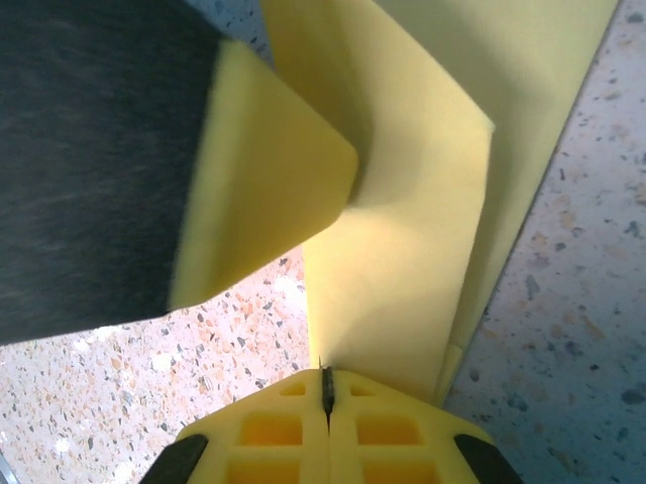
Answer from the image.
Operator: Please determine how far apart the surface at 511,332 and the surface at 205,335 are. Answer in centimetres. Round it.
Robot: 8 centimetres.
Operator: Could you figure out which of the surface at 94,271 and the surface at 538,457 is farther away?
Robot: The surface at 538,457.
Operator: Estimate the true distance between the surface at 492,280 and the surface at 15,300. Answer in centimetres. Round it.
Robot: 8 centimetres.
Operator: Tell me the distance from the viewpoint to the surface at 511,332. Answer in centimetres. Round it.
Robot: 8 centimetres.
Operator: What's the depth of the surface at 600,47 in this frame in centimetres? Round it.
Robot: 7 centimetres.
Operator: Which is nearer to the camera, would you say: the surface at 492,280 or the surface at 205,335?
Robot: The surface at 492,280.
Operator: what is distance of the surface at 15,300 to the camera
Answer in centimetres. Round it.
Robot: 5 centimetres.
